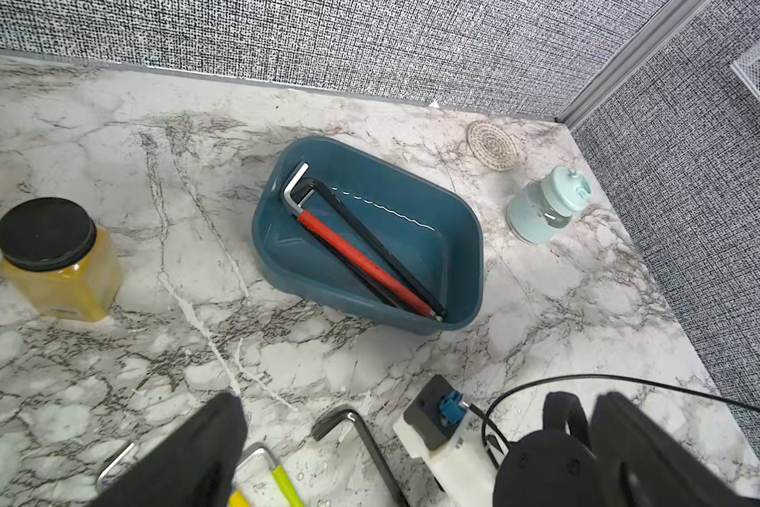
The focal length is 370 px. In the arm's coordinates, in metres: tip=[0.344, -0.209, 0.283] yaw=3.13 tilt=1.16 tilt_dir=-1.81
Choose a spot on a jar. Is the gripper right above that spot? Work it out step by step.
Jar: at (57, 258)
Spot straight below the gripper: (257, 465)
Gap right in the image ~ -0.148 m
Gap up in the image ~ 0.088 m
Image right, in the arm's axes = (cos(yaw), sin(yaw)) = (cos(3.13), sin(3.13)) = (-1.000, 0.012)
Image up, in the arm's axes = (-sin(yaw), cos(yaw)) = (-0.012, -1.000)
Move = gap right * image right + gap up * image up = -0.148 * (-1.000, 0.012) + 0.088 * (-0.012, -1.000) = (0.147, -0.090) m
New position = tip + move = (0.344, -0.209) + (0.147, -0.090) = (0.491, -0.299) m
Length of the move = sqrt(0.147**2 + (-0.090)**2) = 0.172 m
Lined up (within 0.02 m)? 0.172 >= 0.02, so no
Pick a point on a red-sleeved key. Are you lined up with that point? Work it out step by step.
Red-sleeved key: at (358, 258)
Spot straight below the gripper: (257, 465)
Gap right in the image ~ 0.062 m
Gap up in the image ~ 0.174 m
Image right, in the arm's axes = (cos(yaw), sin(yaw)) = (cos(3.13), sin(3.13)) = (-1.000, 0.012)
Image up, in the arm's axes = (-sin(yaw), cos(yaw)) = (-0.012, -1.000)
Move = gap right * image right + gap up * image up = 0.062 * (-1.000, 0.012) + 0.174 * (-0.012, -1.000) = (-0.064, -0.173) m
New position = tip + move = (0.344, -0.209) + (-0.064, -0.173) = (0.280, -0.382) m
Length of the move = sqrt((-0.064)**2 + (-0.173)**2) = 0.184 m
Lined up (within 0.02 m)? 0.184 >= 0.02, so no
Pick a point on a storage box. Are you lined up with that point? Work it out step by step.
Storage box: at (409, 230)
Spot straight below the gripper: (257, 465)
Gap right in the image ~ 0.131 m
Gap up in the image ~ 0.235 m
Image right, in the arm's axes = (cos(yaw), sin(yaw)) = (cos(3.13), sin(3.13)) = (-1.000, 0.012)
Image up, in the arm's axes = (-sin(yaw), cos(yaw)) = (-0.012, -1.000)
Move = gap right * image right + gap up * image up = 0.131 * (-1.000, 0.012) + 0.235 * (-0.012, -1.000) = (-0.134, -0.233) m
New position = tip + move = (0.344, -0.209) + (-0.134, -0.233) = (0.210, -0.442) m
Length of the move = sqrt((-0.134)**2 + (-0.233)**2) = 0.269 m
Lined up (within 0.02 m)? 0.269 >= 0.02, so no
